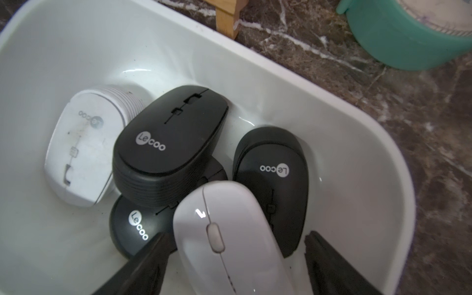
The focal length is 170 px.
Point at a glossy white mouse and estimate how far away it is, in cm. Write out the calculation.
Pixel: (222, 204)
Opposite edges: (182, 263), (271, 231)
Size in pixels = √((271 - 182)² + (263 - 231)²) = 95 px
True size ≈ 5.6 cm
Distance = focal length × true size / size in pixels = 170 × 5.6 / 95 = 10.0 cm
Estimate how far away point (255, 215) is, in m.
0.10
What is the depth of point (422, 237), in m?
0.15
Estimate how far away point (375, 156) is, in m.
0.09
